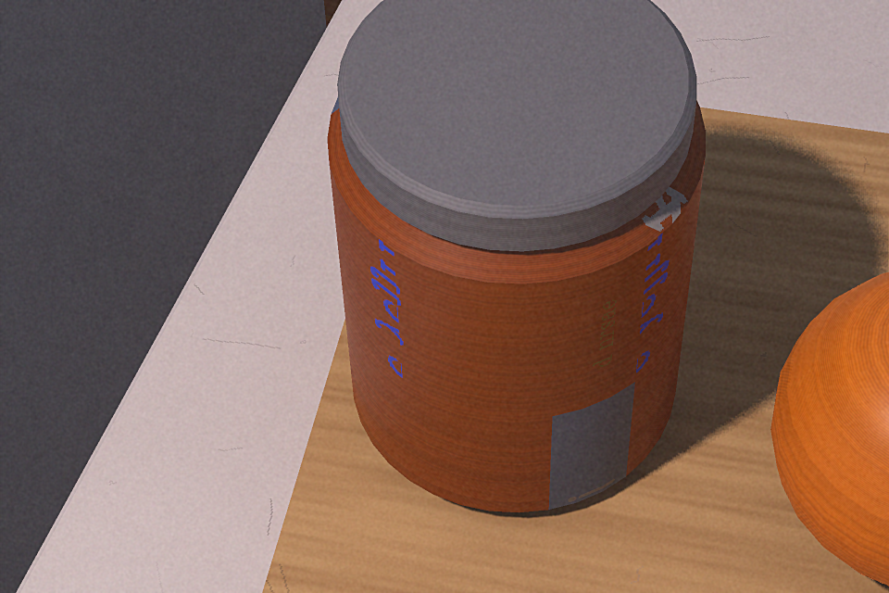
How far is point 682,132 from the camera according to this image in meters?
0.43

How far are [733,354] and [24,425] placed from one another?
0.45 m

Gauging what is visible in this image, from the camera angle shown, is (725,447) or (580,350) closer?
(580,350)

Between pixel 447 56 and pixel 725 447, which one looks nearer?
pixel 447 56

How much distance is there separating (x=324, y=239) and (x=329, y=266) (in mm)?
10

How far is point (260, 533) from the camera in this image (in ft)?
1.66

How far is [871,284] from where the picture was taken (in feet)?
1.55

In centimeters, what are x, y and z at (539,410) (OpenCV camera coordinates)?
(2.3, 2.7, 46.5)

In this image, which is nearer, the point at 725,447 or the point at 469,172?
the point at 469,172

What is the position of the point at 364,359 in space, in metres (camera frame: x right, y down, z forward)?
(-0.020, 0.016, 0.484)

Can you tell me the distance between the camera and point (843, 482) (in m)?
0.45

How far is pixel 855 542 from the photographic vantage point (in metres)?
0.46

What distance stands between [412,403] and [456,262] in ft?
0.20

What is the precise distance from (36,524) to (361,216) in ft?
1.80

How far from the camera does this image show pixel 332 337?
0.54 meters

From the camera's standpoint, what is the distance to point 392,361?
469 mm

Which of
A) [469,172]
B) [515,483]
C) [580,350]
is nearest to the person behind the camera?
[469,172]

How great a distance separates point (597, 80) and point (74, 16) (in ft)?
1.48

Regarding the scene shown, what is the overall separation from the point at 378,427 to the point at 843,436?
0.12 meters

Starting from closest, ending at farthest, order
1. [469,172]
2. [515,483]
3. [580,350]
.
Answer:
[469,172], [580,350], [515,483]

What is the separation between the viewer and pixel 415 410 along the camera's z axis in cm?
47.8

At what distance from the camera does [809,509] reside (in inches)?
18.31

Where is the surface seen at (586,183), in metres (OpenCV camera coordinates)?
(0.030, -0.024, 0.416)
